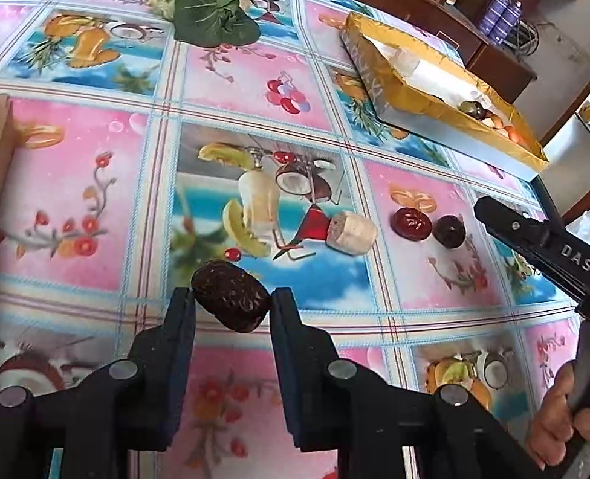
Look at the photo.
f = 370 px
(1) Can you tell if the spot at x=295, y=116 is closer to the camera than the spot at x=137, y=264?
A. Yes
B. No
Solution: B
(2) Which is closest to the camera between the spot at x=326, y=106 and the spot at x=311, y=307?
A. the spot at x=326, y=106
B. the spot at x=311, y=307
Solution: B
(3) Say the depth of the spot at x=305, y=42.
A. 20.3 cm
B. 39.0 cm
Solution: B
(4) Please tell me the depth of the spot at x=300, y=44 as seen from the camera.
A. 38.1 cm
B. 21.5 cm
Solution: A
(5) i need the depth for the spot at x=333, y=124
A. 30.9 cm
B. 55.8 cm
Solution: A
